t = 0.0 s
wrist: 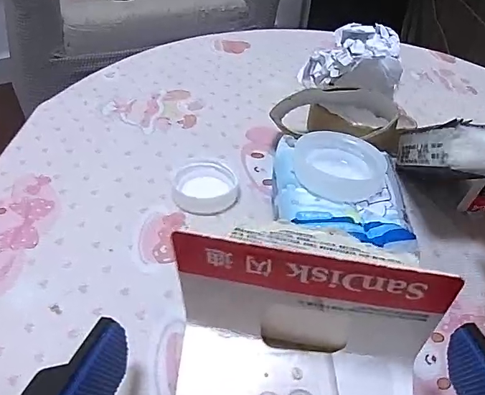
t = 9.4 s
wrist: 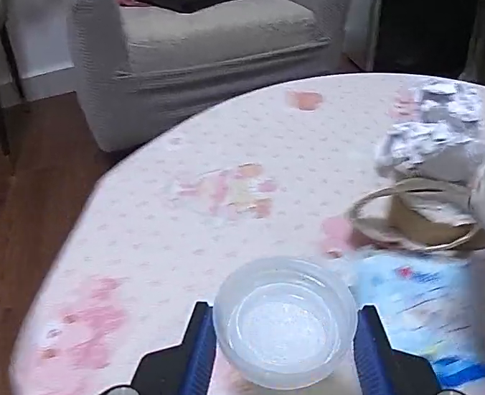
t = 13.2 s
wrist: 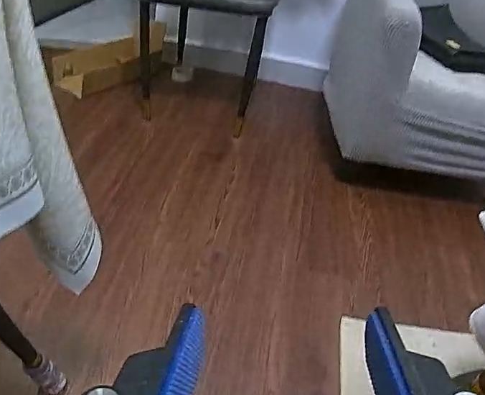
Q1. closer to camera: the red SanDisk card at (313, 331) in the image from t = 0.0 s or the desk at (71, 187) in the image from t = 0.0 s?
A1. Pretty sure it's the red SanDisk card.

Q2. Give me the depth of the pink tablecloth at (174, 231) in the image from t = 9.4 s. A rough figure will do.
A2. Approximately 23 cm.

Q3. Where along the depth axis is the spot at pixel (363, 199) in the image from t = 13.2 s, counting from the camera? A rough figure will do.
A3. Around 118 cm.

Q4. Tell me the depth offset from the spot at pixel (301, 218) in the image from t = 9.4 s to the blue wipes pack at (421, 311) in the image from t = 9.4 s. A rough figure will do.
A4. Looks like -8 cm.

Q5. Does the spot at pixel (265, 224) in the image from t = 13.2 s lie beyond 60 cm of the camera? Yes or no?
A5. Yes

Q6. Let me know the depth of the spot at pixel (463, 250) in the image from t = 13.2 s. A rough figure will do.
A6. The spot at pixel (463, 250) in the image from t = 13.2 s sits about 106 cm away.

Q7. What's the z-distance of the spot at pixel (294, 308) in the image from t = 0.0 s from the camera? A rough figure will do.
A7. It's about 12 cm away.

